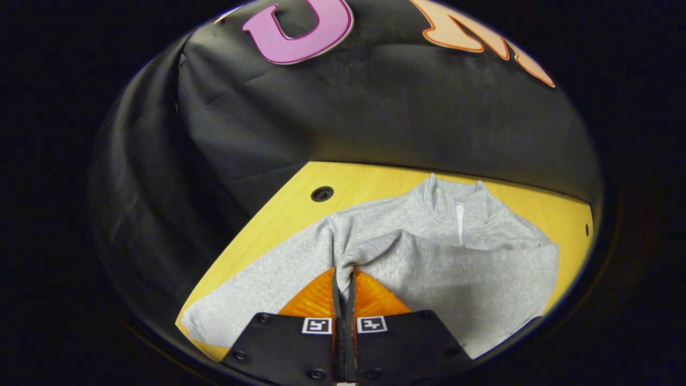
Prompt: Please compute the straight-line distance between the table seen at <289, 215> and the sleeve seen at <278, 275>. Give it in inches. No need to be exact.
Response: I get 6 in.

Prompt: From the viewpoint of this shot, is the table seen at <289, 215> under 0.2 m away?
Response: no

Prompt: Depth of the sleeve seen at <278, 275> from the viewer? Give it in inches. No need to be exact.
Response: Around 10 in.

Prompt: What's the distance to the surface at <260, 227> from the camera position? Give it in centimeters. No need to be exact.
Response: About 38 cm from the camera.

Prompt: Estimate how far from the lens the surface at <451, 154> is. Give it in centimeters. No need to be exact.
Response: 30 cm, roughly.

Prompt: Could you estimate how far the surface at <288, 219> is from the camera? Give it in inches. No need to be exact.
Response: It's roughly 14 in from the lens.

